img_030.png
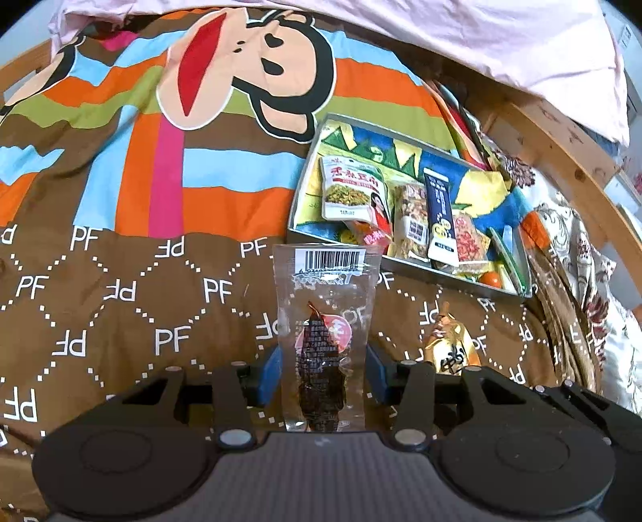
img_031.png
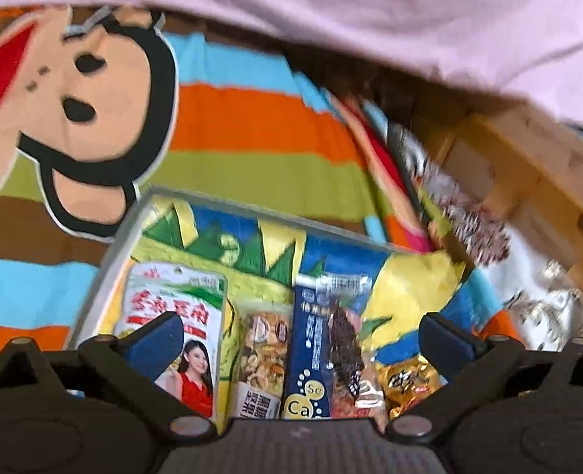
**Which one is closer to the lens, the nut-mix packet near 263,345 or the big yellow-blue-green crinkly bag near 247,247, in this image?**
nut-mix packet

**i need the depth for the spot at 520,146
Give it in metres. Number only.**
0.507

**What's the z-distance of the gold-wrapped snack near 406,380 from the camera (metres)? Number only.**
0.308

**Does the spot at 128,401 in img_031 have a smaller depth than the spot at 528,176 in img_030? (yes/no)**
Yes.

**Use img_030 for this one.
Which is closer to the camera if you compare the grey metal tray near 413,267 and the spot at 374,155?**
grey metal tray near 413,267

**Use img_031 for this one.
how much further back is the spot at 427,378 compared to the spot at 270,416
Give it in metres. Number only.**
0.048

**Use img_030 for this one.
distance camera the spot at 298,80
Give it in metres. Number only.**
0.422

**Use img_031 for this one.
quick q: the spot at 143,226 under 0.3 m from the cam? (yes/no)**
No.

